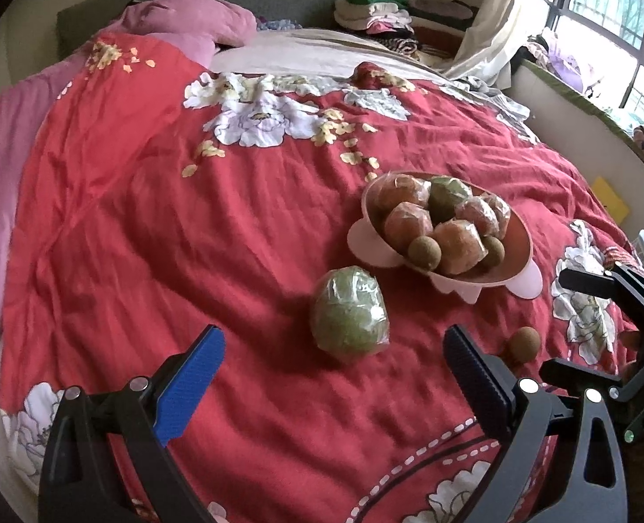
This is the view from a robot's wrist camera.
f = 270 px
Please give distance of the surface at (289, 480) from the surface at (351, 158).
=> 26.8 cm.
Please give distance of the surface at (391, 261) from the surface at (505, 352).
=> 11.1 cm.
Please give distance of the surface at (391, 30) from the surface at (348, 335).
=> 171.9 cm.
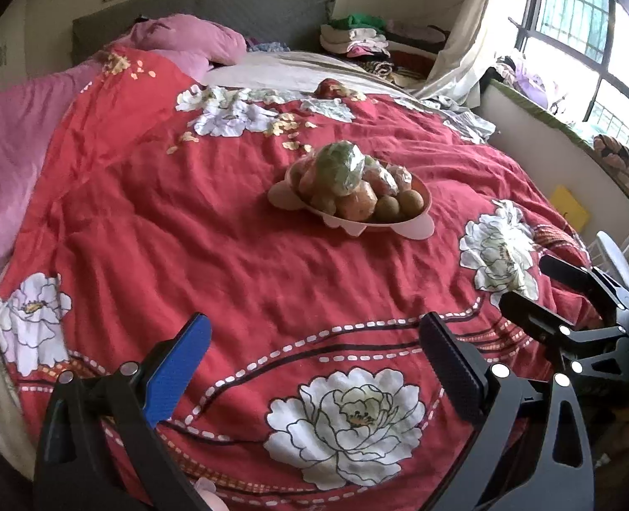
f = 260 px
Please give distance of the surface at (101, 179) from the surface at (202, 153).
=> 14.1 cm.
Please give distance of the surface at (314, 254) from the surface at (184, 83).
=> 48.9 cm.
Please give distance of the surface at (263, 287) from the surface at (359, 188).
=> 11.9 cm.
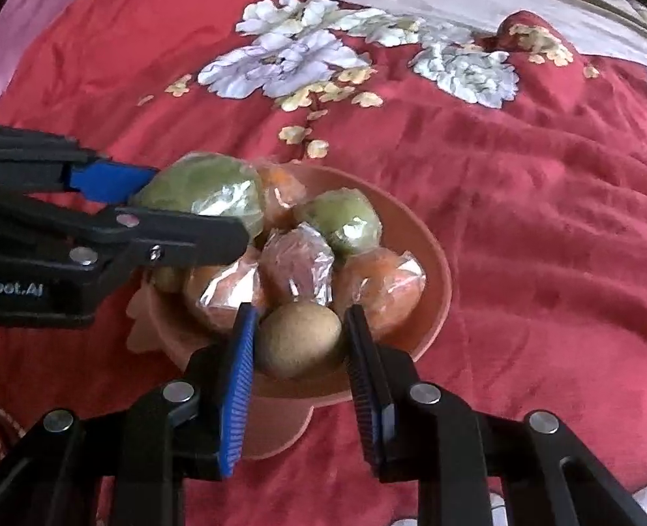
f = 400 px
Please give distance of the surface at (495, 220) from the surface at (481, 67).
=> 20.5 cm.
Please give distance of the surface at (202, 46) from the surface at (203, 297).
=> 38.4 cm.
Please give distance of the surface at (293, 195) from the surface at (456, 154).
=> 11.3 cm.
